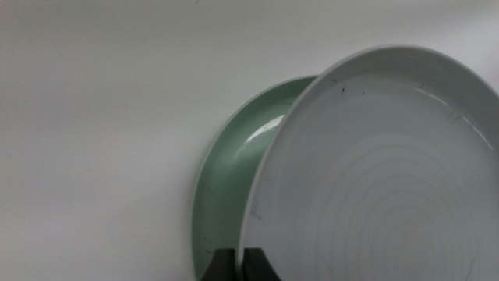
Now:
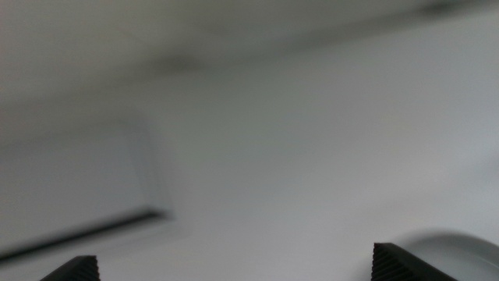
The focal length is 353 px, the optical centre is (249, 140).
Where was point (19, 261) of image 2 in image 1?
out of view
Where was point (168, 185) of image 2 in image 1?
out of view
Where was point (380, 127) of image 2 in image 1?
out of view
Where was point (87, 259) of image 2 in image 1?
on the gripper
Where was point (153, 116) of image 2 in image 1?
out of view
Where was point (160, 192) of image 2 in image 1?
out of view
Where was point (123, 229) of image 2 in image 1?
out of view
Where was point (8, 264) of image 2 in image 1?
out of view
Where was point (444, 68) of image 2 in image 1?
out of view
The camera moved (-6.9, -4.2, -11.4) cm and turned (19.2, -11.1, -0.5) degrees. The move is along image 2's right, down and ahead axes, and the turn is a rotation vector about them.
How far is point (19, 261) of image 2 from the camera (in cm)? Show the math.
Match in image 1: out of view, so can't triangulate
Depth by eye ≈ 30.4 cm
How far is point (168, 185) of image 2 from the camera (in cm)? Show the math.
Match in image 1: out of view, so can't triangulate
Depth by eye ≈ 34.5 cm
